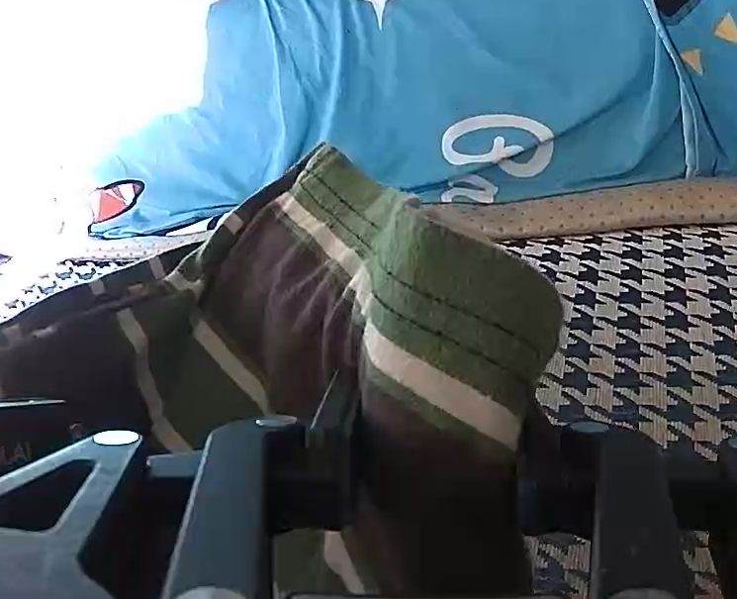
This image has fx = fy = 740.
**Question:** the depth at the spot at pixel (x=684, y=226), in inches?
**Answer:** 17.3 in

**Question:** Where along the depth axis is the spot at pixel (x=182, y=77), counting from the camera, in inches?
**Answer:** 21.9 in

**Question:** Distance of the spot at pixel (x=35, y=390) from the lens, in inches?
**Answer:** 7.5 in

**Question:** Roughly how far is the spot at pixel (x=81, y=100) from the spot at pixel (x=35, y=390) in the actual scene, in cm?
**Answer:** 91.1 cm

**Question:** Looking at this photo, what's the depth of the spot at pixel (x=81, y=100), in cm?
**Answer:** 98.4 cm

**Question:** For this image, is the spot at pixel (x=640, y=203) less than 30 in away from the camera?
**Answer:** Yes

